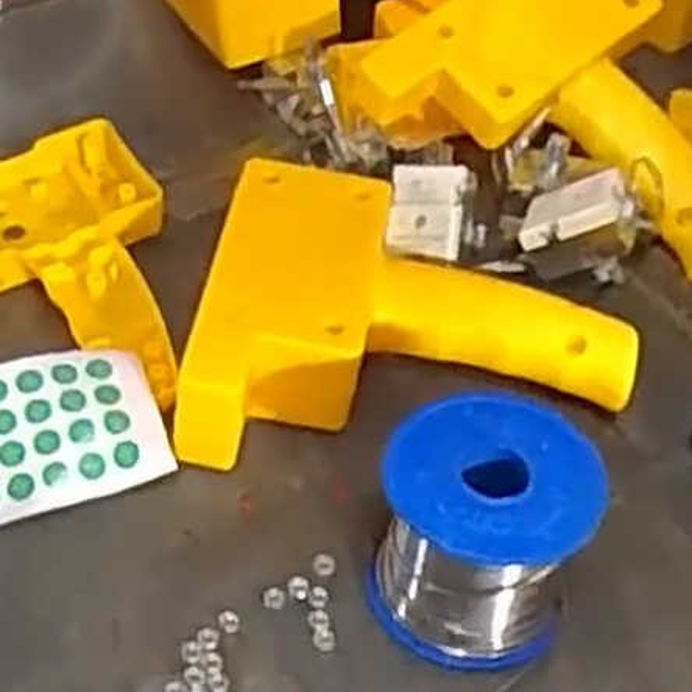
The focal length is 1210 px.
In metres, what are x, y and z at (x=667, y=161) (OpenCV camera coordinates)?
(0.127, -0.073, 0.517)

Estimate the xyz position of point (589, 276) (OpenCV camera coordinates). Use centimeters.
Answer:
(9.4, -2.6, 49.8)

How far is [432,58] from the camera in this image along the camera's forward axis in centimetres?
52.5

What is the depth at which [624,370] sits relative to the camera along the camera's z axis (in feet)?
1.483

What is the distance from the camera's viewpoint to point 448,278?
46.2 cm

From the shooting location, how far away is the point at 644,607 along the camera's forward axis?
0.409 meters

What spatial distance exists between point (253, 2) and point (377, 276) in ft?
0.574

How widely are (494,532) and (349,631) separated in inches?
2.82

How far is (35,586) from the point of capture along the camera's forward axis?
0.387m

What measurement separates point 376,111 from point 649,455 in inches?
7.06

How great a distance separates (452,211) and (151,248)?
0.438 feet

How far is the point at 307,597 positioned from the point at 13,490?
108 mm

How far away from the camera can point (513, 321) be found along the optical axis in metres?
0.456

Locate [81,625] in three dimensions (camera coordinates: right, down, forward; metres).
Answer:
(-0.085, 0.091, 0.380)

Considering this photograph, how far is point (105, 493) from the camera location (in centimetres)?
41.4

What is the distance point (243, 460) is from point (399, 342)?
0.073 metres

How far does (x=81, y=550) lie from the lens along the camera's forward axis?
0.402m

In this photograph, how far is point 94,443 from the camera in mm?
417
